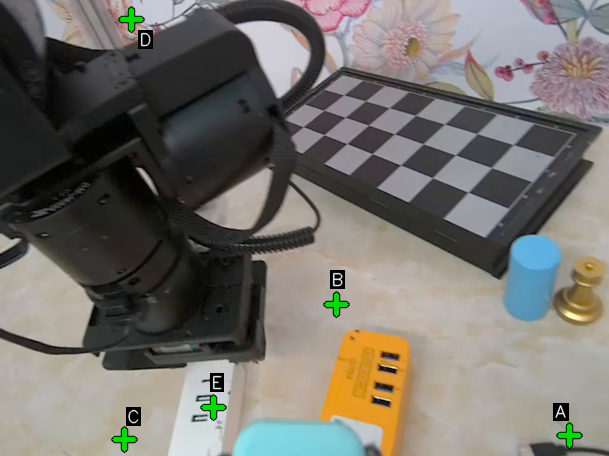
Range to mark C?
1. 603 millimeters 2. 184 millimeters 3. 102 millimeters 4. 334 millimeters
4
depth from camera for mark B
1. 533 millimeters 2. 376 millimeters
2
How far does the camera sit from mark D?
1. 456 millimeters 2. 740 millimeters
2
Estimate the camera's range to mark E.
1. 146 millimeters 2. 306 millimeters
2
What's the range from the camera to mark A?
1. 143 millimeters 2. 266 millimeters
2
